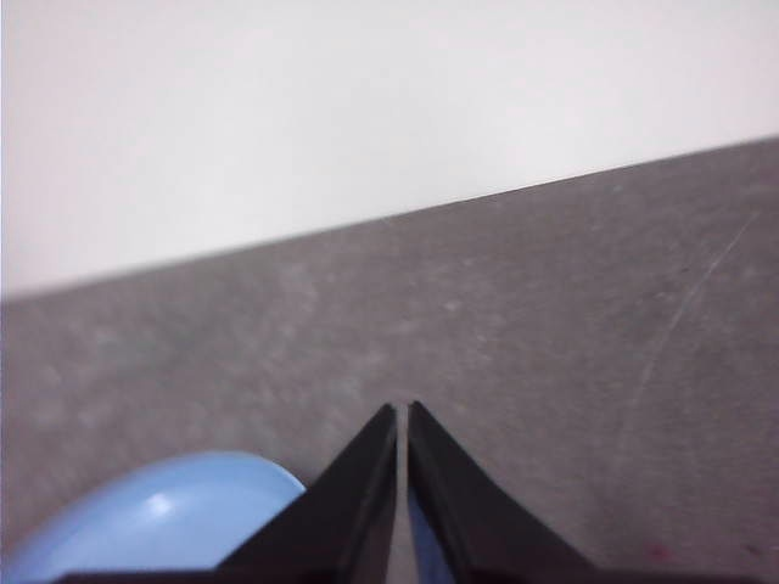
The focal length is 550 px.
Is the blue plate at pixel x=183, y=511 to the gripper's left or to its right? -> Left.
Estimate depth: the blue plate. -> Roughly 0.327 m.
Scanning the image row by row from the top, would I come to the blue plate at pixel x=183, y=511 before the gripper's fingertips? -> No.
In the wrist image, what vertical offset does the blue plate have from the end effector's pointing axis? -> Down 0.169 m.
